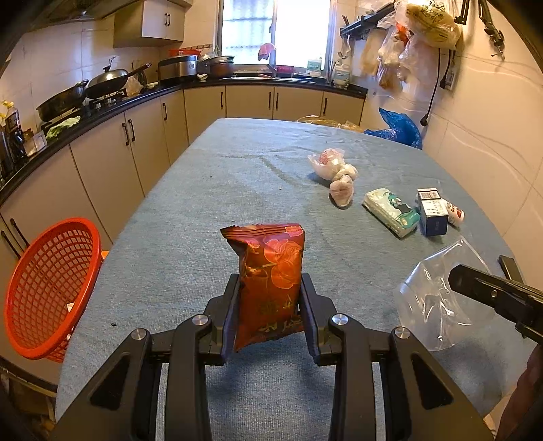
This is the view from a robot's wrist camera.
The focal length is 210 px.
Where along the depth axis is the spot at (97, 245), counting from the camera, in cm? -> 16.7
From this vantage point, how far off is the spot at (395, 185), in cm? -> 32.4
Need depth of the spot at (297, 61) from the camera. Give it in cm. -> 158.2
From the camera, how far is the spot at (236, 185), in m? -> 0.277
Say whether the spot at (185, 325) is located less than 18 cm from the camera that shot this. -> Yes.
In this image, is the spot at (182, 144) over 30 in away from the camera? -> Yes.
